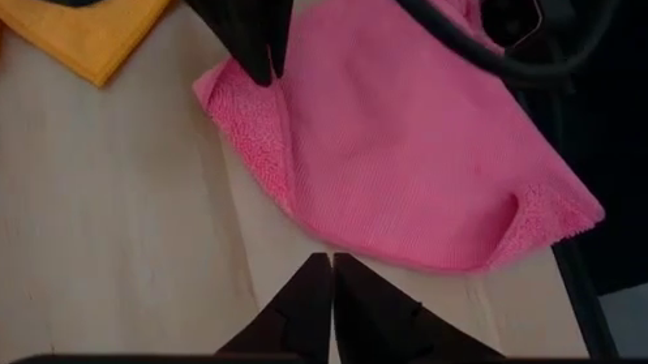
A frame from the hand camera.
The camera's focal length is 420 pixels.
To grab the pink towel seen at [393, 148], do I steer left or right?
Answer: right
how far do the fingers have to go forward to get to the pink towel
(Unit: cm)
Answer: 16.7
